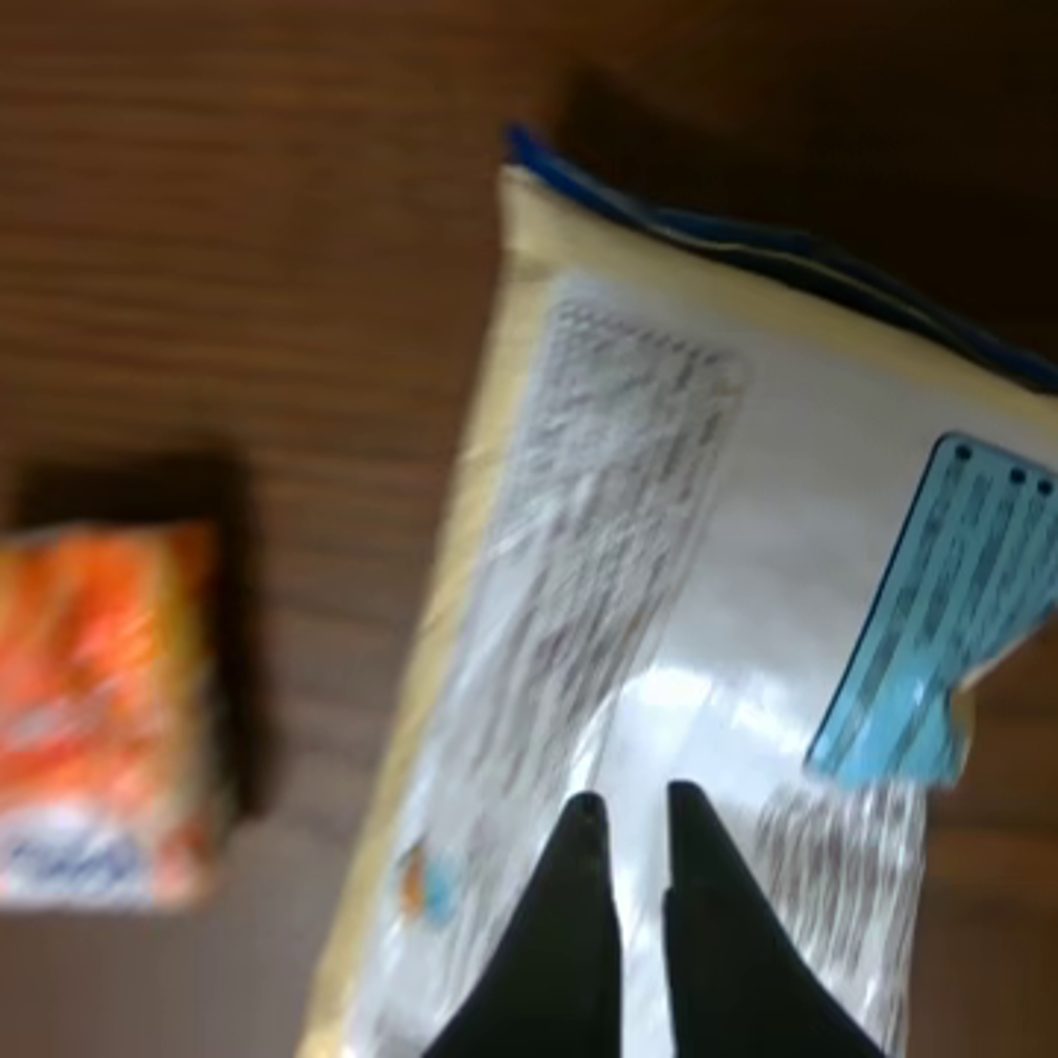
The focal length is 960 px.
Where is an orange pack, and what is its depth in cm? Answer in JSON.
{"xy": [57, 621], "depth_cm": 17.8}
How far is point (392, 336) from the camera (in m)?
0.200
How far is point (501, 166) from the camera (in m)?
0.195
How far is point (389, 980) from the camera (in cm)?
18.5
